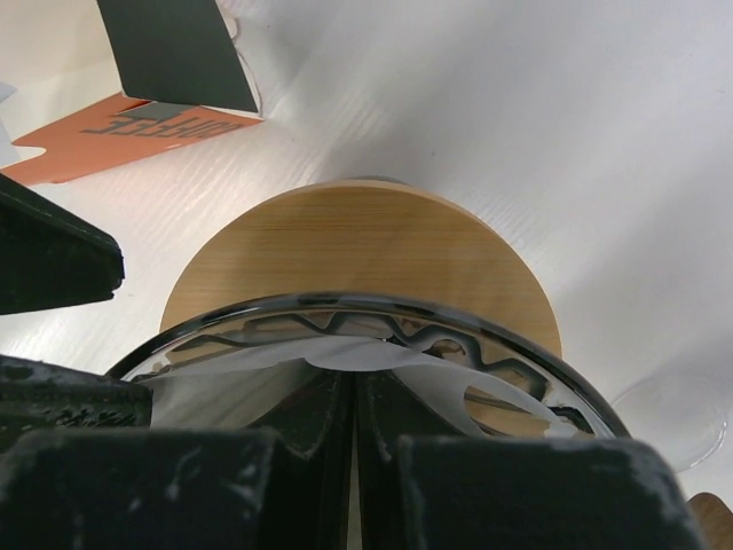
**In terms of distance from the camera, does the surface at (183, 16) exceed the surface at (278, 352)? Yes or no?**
yes

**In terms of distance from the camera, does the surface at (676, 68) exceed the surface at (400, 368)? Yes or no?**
yes

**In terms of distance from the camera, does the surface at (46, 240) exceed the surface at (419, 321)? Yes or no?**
no

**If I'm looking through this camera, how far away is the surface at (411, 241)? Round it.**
roughly 11 centimetres

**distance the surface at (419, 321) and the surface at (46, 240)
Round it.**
roughly 7 centimetres

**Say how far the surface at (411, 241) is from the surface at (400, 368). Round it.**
roughly 3 centimetres

